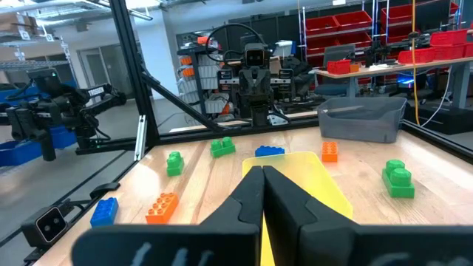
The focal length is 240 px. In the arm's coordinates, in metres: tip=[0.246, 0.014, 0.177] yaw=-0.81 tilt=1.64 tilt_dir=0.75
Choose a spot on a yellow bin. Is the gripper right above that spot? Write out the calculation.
Yellow bin: at (299, 165)
Going straight down, the gripper lands: below the picture
Error right in the picture ≈ 0.078 m
Error up in the picture ≈ 0.288 m
Picture right, in the arm's axes = (cos(yaw), sin(yaw)) = (cos(-0.81), sin(-0.81)) = (0.689, -0.724)
Picture up, in the arm's axes = (-sin(yaw), cos(yaw)) = (0.724, 0.689)
Move = error right × picture right + error up × picture up = 0.078 × (0.689, -0.724) + 0.288 × (0.724, 0.689) = (0.262, 0.142) m
New position = tip + move = (0.246, 0.014) + (0.262, 0.142) = (0.508, 0.156) m
Distance to move = √(0.262² + 0.142²) = 0.298 m
Lined up (within 0.02 m)? 0.298 ≥ 0.02, so no
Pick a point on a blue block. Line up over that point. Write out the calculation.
Blue block: at (104, 215)
Going straight down, the gripper lands: below the picture
Error right in the picture ≈ -0.265 m
Error up in the picture ≈ 0.247 m
Picture right, in the arm's axes = (cos(yaw), sin(yaw)) = (cos(-0.81), sin(-0.81)) = (0.689, -0.724)
Picture up, in the arm's axes = (-sin(yaw), cos(yaw)) = (0.724, 0.689)
Move = error right × picture right + error up × picture up = -0.265 × (0.689, -0.724) + 0.247 × (0.724, 0.689) = (-0.004, 0.362) m
New position = tip + move = (0.246, 0.014) + (-0.004, 0.362) = (0.242, 0.376) m
Distance to move = √((-0.004)² + 0.362²) = 0.362 m
Already lined up (within 0.02 m)? 0.362 ≥ 0.02, so no
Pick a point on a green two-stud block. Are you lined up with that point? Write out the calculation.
Green two-stud block: at (396, 176)
Going straight down, the gripper lands: below the picture
Error right in the picture ≈ 0.214 m
Error up in the picture ≈ 0.234 m
Picture right, in the arm's axes = (cos(yaw), sin(yaw)) = (cos(-0.81), sin(-0.81)) = (0.689, -0.724)
Picture up, in the arm's axes = (-sin(yaw), cos(yaw)) = (0.724, 0.689)
Move = error right × picture right + error up × picture up = 0.214 × (0.689, -0.724) + 0.234 × (0.724, 0.689) = (0.317, 0.006) m
New position = tip + move = (0.246, 0.014) + (0.317, 0.006) = (0.563, 0.020) m
Distance to move = √(0.317² + 0.006²) = 0.317 m
Lined up (within 0.02 m)? 0.317 ≥ 0.02, so no
